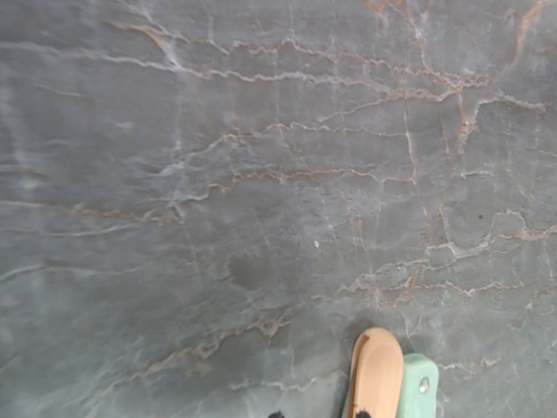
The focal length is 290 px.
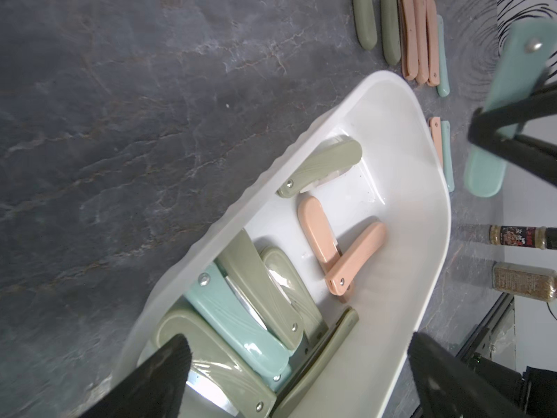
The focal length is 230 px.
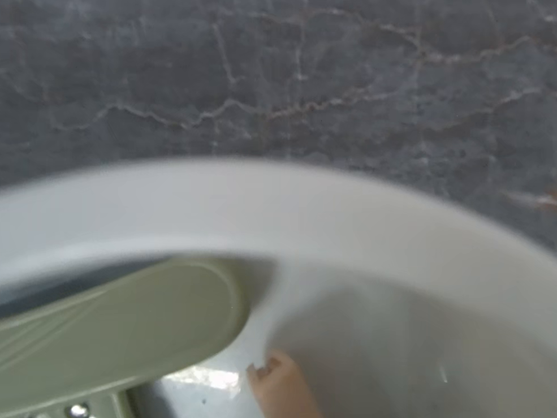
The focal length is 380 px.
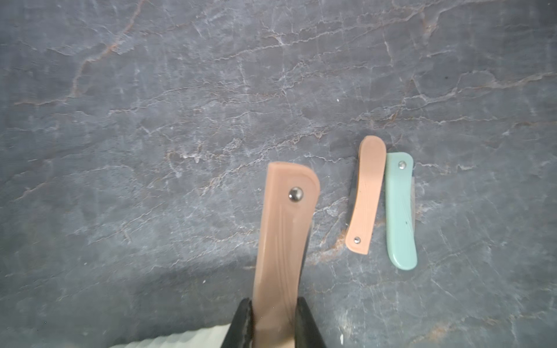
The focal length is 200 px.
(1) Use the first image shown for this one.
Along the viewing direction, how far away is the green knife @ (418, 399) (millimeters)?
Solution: 120
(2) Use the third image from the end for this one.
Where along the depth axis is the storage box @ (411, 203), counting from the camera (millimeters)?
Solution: 225
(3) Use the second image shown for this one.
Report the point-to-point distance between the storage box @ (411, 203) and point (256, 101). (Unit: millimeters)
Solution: 172
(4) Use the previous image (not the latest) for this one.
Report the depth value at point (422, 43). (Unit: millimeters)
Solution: 82
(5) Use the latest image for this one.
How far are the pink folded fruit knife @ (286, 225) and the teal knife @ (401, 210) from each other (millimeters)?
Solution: 144
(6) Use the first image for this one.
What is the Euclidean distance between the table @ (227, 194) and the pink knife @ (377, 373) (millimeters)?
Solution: 91
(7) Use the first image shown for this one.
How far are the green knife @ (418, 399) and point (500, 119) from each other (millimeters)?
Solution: 144
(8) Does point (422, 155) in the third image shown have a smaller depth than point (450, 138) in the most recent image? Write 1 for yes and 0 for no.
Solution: 1
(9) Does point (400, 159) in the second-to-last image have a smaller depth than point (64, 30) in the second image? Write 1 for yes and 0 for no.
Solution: 1
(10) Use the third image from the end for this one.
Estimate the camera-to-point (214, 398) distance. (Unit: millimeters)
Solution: 141
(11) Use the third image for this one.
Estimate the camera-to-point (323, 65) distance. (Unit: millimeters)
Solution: 87
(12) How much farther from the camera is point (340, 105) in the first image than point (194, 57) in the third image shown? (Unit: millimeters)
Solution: 29
